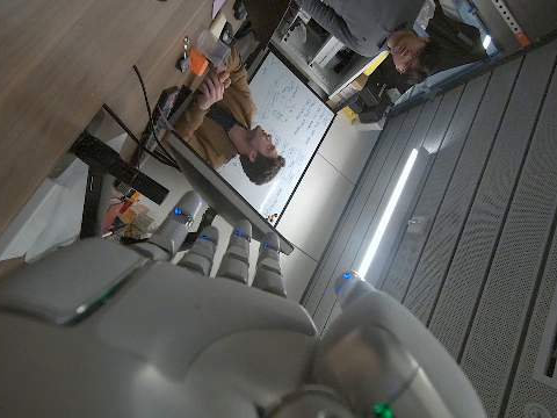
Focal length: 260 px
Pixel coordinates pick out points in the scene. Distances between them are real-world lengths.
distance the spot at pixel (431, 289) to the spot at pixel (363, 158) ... 5 feet
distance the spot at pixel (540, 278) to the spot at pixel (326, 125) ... 5 feet
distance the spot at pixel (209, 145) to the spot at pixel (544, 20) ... 7 feet
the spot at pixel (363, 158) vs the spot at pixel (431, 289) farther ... the spot at pixel (363, 158)
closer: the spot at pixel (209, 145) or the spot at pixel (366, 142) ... the spot at pixel (209, 145)
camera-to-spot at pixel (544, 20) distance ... 5 feet
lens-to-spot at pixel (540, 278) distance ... 3 feet
